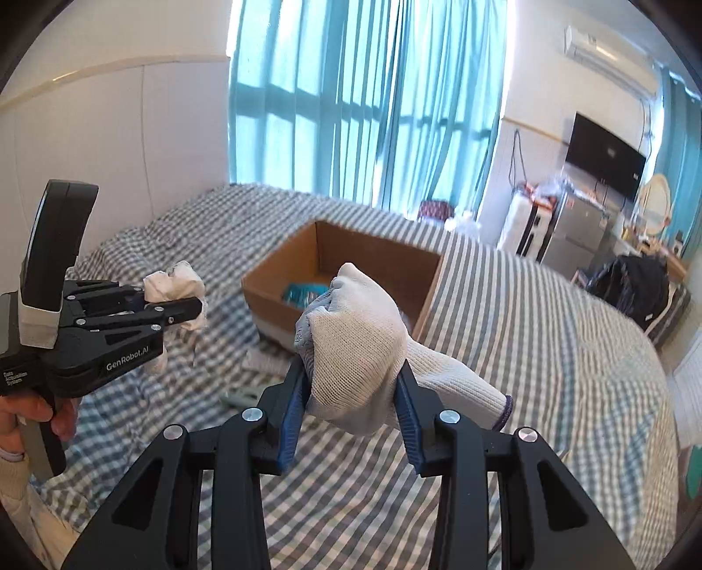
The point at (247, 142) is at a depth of 95 centimetres.
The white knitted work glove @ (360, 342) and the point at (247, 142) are 116 centimetres apart.
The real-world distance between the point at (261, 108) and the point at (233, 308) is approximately 97 centimetres.
